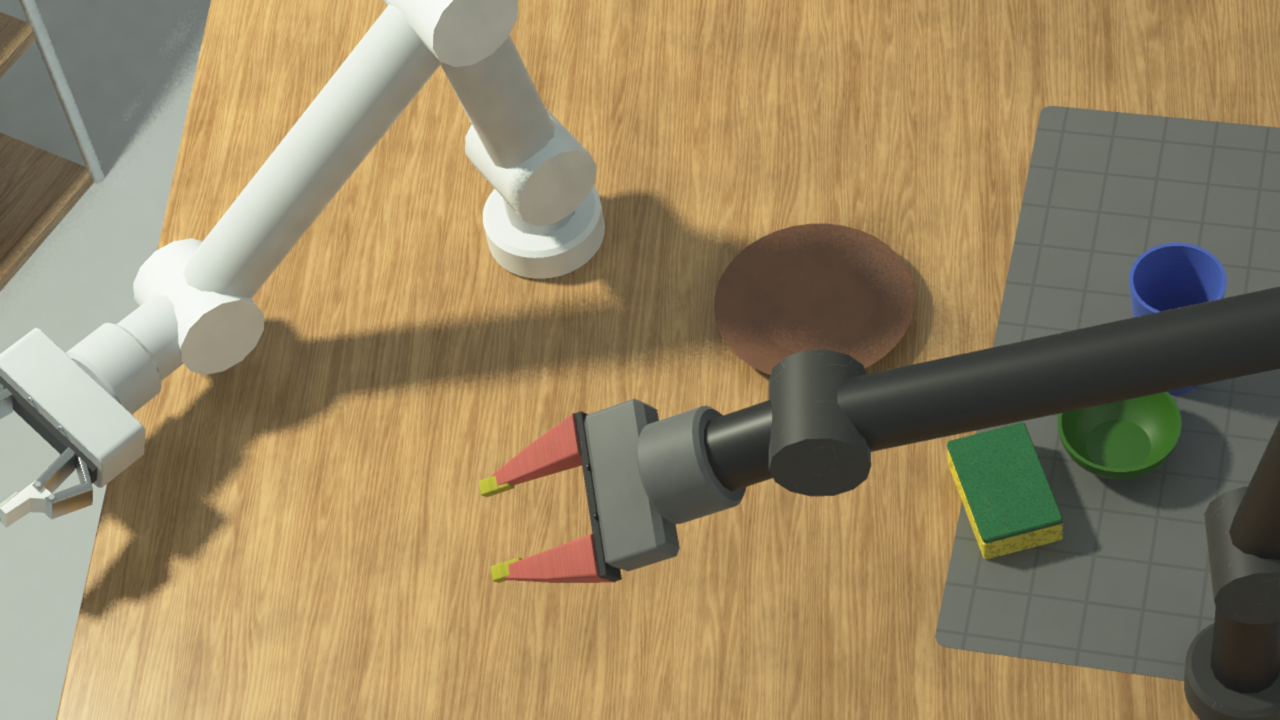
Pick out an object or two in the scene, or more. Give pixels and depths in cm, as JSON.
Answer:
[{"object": "bowl", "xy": [1122, 436], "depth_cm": 216.9}]

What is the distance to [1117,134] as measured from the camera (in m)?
2.359

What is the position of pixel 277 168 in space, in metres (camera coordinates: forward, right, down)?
(2.172, -0.277, -0.146)

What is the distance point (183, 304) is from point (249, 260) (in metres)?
0.066

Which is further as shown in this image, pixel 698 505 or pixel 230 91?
pixel 230 91

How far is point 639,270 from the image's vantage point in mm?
2328

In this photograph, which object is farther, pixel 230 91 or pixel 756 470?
pixel 230 91

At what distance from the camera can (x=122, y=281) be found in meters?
3.647

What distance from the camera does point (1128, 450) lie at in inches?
85.06

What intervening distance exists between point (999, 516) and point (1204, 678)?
0.202 meters

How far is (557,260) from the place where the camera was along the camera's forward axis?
231.3 centimetres

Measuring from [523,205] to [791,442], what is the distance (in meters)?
0.566

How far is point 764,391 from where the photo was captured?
7.345 ft

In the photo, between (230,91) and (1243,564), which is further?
(230,91)

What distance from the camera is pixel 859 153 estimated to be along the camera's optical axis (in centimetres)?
237.8

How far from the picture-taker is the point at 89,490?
2149 millimetres

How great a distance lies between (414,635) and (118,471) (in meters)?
0.267

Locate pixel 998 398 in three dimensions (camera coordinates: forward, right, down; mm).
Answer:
(1728, 218, 23)
